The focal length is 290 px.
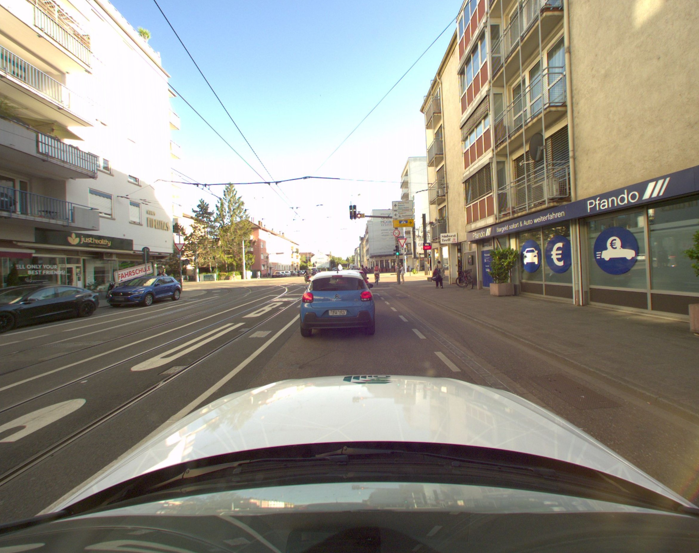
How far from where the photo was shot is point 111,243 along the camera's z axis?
61.5ft

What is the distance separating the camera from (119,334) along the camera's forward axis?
7875 mm

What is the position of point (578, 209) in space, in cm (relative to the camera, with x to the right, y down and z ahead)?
(606, -173, 725)

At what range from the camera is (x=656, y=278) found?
19.9 ft

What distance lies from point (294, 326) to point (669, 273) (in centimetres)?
850

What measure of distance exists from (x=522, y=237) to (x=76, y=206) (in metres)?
22.5

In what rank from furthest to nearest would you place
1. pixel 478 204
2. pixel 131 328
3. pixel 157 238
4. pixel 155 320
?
pixel 157 238 > pixel 478 204 > pixel 155 320 > pixel 131 328

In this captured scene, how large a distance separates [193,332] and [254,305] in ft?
17.9

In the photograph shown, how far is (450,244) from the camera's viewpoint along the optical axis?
1842cm

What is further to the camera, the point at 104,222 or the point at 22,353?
the point at 104,222

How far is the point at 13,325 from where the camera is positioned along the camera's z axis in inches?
399

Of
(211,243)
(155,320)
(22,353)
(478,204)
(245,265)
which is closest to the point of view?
(22,353)

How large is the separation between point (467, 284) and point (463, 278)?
556 millimetres

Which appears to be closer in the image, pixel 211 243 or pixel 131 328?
pixel 131 328

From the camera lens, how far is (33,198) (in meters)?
15.4

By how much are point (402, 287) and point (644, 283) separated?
1358cm

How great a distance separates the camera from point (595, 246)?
7.44 meters

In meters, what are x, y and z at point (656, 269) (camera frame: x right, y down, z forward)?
(6.73, -0.16, 5.99)

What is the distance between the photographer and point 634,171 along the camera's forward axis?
20.3 ft

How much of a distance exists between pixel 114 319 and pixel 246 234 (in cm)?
5145

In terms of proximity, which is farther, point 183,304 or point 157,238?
point 157,238

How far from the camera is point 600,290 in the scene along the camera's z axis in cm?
740

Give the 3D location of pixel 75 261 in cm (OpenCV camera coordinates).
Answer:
(-1714, -97, 1897)
